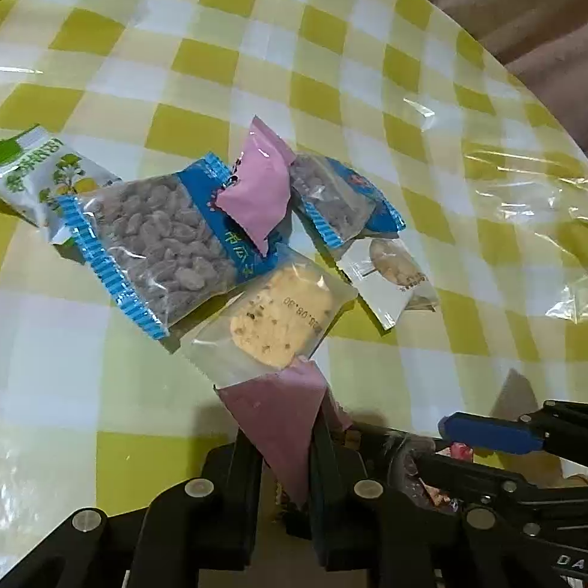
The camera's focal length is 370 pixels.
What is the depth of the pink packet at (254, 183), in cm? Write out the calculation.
Physical span ~ 3.3 cm
Opposite edges: (232, 172), (289, 200)
Apparent span = sqrt((289 - 232)**2 + (200 - 172)**2) = 64 px
Distance = focal length * physical span / apparent span = 370 * 3.3 / 64 = 19.1 cm
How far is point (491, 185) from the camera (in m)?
0.36
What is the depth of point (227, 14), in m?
0.27
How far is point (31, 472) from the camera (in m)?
0.11
